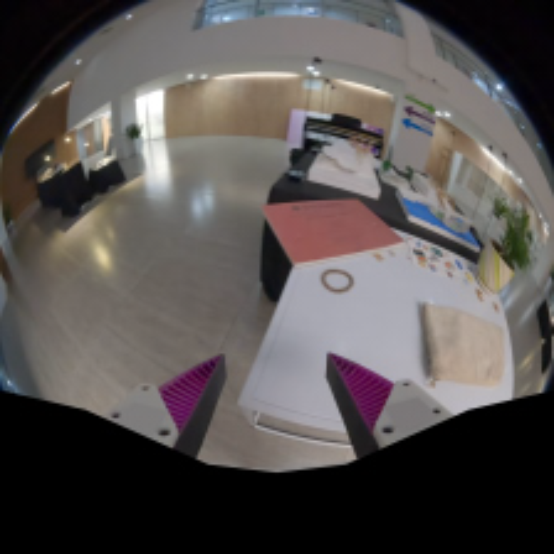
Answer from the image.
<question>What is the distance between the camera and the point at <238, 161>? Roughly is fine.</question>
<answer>~3.4 meters</answer>
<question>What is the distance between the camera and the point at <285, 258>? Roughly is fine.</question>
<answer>~1.1 meters</answer>
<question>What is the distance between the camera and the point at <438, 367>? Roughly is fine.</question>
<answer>~0.3 meters</answer>
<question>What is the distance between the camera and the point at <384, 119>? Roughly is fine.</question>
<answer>~3.7 meters</answer>
